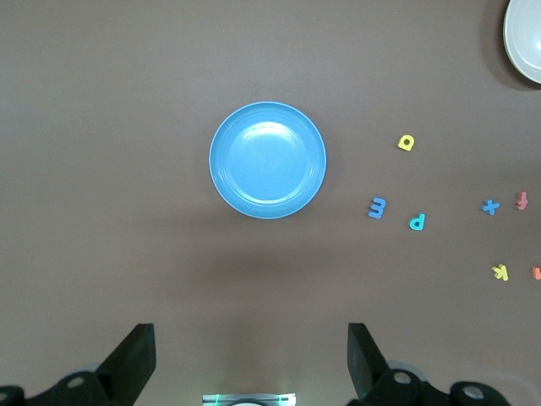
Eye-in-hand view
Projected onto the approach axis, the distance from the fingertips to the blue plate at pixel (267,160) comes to 420 millimetres.
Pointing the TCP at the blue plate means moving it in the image up.
